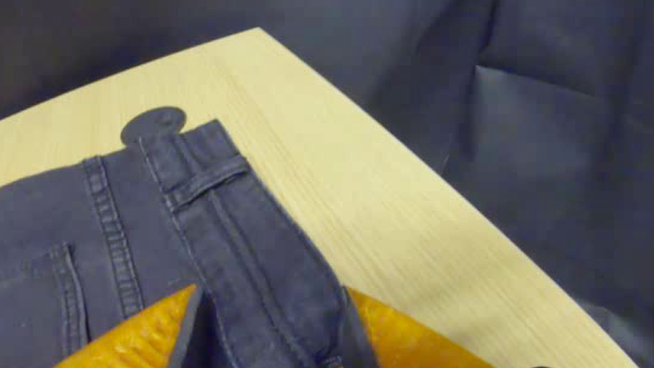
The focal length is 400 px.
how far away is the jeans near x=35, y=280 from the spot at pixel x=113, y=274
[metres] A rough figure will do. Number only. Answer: 0.05
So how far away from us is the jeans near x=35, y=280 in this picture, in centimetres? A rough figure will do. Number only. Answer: 14
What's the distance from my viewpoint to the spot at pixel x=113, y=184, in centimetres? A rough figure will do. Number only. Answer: 20
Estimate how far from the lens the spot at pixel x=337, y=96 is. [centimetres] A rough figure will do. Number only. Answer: 27
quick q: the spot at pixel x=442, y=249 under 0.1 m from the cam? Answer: Nope
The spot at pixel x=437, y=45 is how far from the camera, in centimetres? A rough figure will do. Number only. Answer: 53
